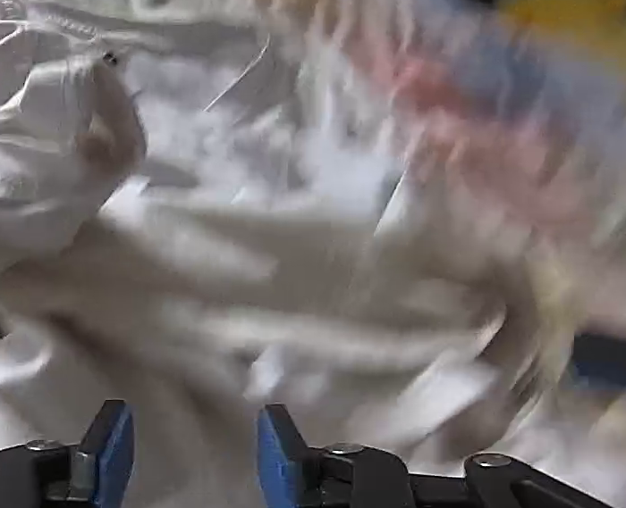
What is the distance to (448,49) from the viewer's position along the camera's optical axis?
0.683 m

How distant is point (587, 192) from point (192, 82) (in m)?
0.472

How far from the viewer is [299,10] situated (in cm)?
59.6

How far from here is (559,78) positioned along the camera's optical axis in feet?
2.992

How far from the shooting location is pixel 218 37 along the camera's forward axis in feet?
1.464

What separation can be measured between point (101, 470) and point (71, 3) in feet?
1.260

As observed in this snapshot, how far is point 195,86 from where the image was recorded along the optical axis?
40.9 cm

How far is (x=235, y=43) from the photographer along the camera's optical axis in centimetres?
45.2

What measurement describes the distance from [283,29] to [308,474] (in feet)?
1.681

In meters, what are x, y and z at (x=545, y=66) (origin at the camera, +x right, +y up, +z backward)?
(0.353, 0.274, -0.931)

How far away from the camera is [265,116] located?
405mm

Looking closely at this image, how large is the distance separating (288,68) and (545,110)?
0.385 metres

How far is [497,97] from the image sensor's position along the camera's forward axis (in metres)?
0.681

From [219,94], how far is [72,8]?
0.374 ft

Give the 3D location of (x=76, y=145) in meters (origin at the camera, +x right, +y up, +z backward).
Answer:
(-0.062, 0.029, -0.168)

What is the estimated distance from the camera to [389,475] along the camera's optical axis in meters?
0.102

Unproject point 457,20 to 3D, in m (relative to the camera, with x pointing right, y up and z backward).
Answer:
(0.168, 0.258, -0.708)
